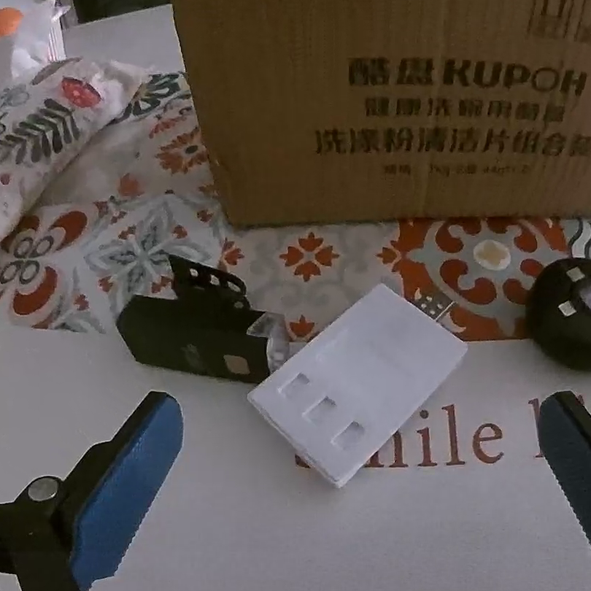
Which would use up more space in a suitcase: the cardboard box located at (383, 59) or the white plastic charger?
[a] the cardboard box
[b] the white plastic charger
[a]
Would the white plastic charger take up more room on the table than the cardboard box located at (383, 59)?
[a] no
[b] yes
[a]
